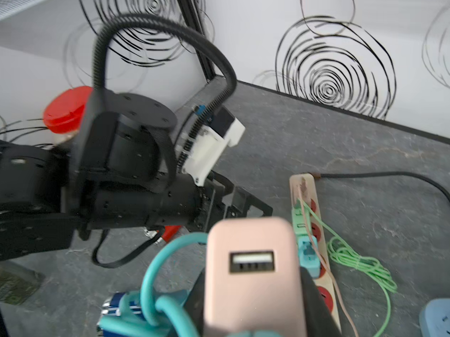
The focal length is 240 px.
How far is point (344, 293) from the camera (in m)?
0.352
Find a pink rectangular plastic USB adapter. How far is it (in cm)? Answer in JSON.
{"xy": [253, 287], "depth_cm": 6.5}
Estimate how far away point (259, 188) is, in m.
0.496
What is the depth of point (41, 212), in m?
0.180
